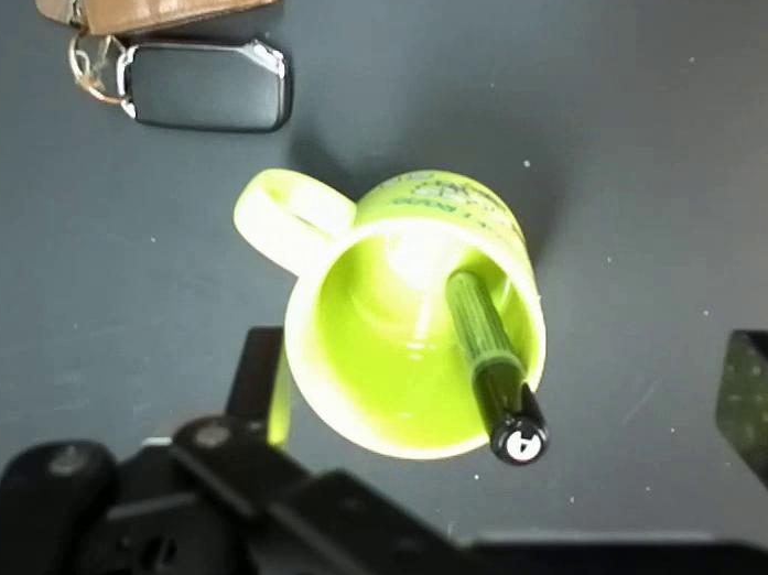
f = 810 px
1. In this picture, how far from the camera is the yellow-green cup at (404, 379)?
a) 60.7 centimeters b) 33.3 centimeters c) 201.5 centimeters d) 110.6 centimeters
b
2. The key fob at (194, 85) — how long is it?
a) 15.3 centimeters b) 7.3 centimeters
b
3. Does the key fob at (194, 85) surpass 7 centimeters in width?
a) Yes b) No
b
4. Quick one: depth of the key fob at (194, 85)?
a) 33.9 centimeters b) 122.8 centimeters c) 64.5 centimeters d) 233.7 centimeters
a
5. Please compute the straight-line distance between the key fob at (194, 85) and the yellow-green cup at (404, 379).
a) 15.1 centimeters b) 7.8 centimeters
a
